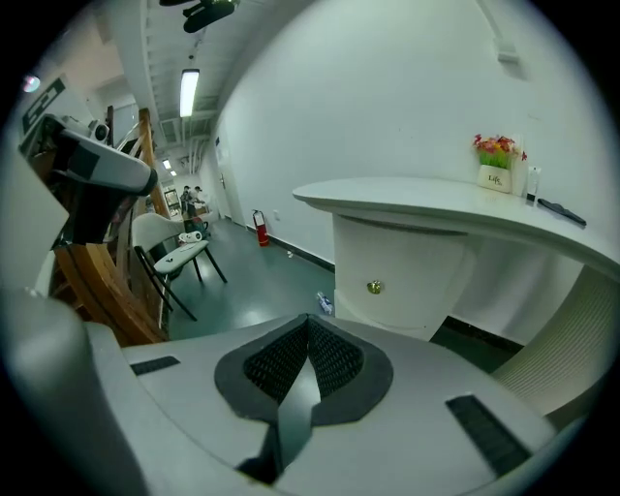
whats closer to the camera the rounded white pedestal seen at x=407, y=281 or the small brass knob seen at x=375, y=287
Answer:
the rounded white pedestal
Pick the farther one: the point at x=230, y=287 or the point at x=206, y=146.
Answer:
the point at x=206, y=146
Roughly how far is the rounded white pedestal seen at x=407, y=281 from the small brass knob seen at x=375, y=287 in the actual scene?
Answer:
approximately 5.9 centimeters
